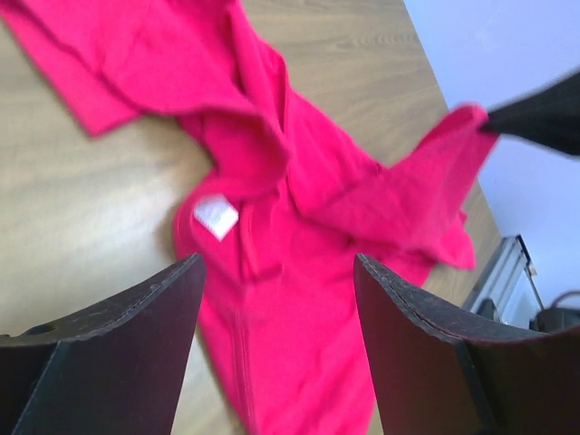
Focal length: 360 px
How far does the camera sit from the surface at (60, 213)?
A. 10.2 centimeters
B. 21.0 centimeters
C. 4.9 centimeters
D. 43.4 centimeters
B. 21.0 centimeters

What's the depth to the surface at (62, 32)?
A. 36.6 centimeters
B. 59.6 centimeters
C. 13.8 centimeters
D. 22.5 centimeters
D. 22.5 centimeters

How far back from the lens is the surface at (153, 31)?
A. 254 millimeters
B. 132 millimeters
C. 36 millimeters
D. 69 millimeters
A. 254 millimeters

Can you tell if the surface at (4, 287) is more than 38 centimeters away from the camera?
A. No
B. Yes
A. No

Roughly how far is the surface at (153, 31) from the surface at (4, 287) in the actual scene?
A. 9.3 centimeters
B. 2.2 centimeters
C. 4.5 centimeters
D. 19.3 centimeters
D. 19.3 centimeters

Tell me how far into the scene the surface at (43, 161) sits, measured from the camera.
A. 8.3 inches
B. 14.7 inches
A. 8.3 inches

